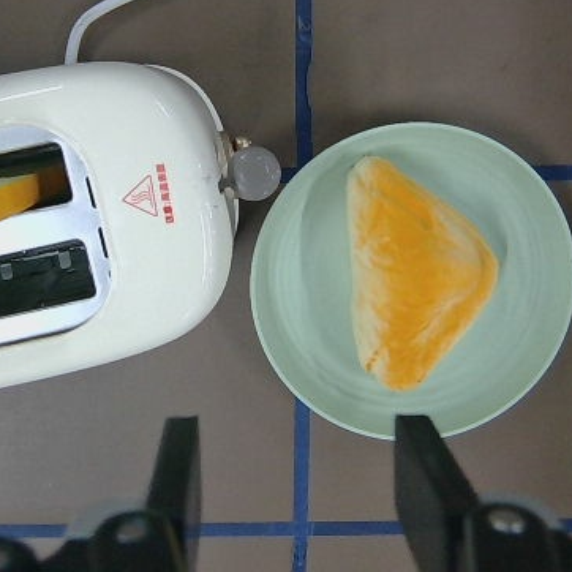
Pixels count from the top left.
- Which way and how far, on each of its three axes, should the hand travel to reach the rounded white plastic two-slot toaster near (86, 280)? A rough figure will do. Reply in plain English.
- Estimate: 84 mm left, 2 mm up and 178 mm forward.
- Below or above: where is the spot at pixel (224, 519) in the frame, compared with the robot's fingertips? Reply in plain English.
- In the frame, the spot at pixel (224, 519) is below the robot's fingertips.
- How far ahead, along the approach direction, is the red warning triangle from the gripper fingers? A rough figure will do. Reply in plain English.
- 144 mm along the approach axis.
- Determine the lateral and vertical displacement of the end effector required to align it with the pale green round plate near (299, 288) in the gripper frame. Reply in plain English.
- The sideways and vertical offset from the gripper's axis to the pale green round plate near (299, 288) is 23 mm right and 30 mm down.
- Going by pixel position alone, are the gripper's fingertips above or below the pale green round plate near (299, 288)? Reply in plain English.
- The gripper's fingertips appear below the pale green round plate near (299, 288) in the camera image.
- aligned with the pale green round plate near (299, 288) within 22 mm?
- nope
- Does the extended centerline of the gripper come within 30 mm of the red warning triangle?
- nope
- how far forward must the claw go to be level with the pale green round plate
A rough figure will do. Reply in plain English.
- 301 mm in the pointing direction.
